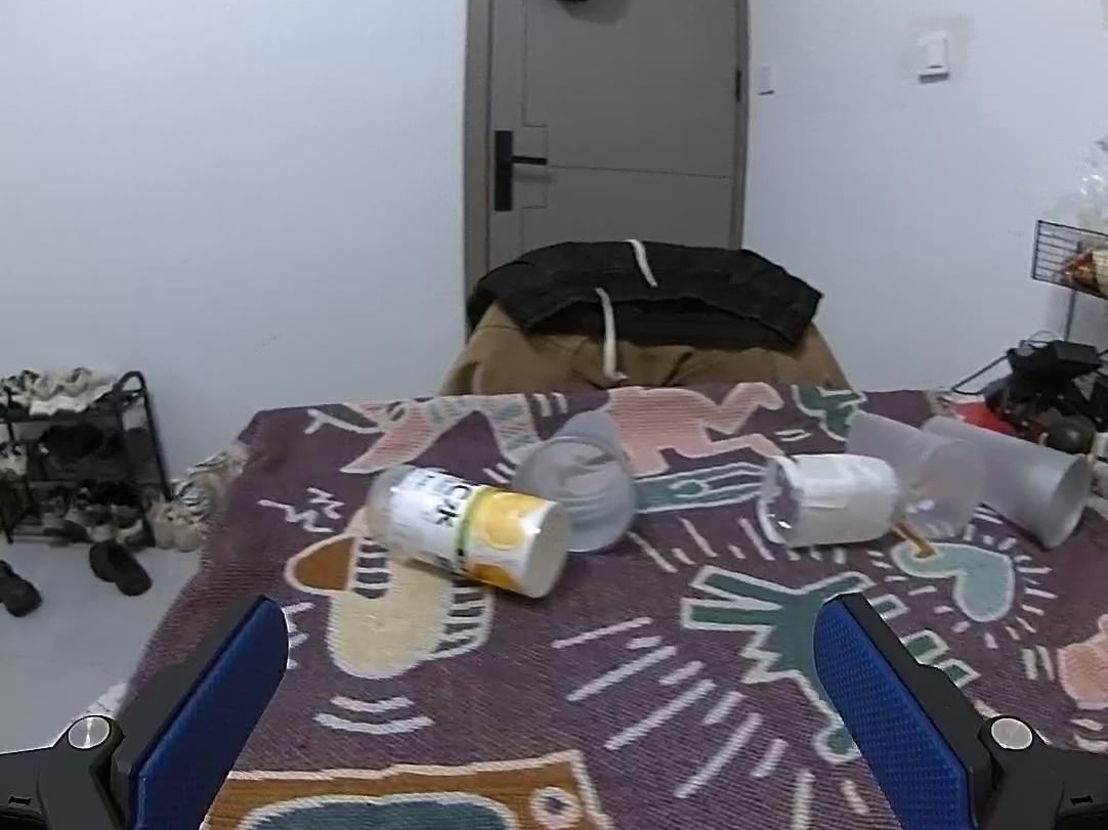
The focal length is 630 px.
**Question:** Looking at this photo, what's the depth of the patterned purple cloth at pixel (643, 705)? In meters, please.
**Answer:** 0.30 m

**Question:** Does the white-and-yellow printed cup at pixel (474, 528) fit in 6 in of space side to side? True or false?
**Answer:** True

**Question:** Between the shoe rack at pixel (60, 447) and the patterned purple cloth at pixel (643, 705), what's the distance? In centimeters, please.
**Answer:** 194 cm

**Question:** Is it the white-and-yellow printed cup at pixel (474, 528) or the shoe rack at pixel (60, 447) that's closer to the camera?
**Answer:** The white-and-yellow printed cup

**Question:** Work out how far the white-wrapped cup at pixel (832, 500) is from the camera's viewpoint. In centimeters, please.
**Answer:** 42 cm

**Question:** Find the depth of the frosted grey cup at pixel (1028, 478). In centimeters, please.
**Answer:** 42 cm

